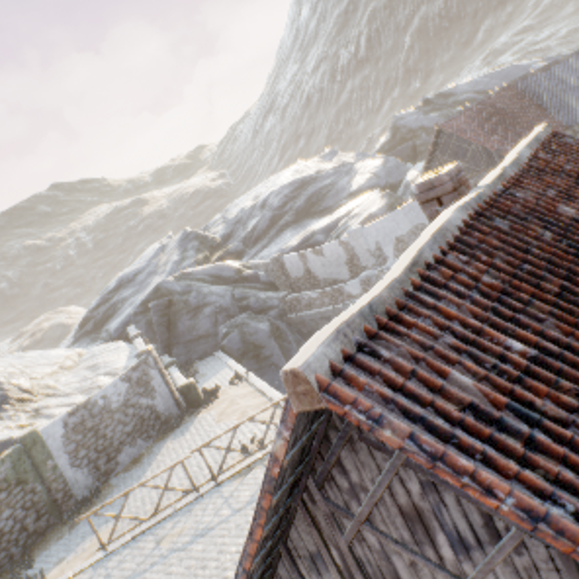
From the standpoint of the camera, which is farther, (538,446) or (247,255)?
(247,255)

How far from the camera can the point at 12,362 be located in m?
37.2

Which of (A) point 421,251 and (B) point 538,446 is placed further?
(A) point 421,251

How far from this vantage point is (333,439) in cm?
536

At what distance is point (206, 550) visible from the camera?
15.5 m

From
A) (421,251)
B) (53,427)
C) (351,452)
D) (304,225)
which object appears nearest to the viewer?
(351,452)

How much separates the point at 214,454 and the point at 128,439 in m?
5.12

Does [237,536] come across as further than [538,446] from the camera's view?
Yes

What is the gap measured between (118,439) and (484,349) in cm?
2131

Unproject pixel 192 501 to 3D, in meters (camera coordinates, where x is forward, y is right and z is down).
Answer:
(18.32, -2.80, 6.00)

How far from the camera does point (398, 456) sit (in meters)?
5.01

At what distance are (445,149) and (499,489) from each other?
28166 mm

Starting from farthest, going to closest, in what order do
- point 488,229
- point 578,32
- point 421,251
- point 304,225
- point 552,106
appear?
point 578,32
point 304,225
point 552,106
point 488,229
point 421,251

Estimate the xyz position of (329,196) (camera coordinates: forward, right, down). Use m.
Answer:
(44.86, 2.84, -6.82)

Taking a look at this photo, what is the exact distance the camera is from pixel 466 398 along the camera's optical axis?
4433 mm

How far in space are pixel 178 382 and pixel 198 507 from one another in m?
10.8

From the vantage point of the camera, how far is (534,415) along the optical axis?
4.43 meters

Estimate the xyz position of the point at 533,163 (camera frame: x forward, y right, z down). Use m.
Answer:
(8.72, 3.38, -1.78)

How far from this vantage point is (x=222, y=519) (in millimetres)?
16544

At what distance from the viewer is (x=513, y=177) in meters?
8.05

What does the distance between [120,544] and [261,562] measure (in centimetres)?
1343

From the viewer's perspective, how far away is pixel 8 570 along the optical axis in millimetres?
19993

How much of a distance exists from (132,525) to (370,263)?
1666cm
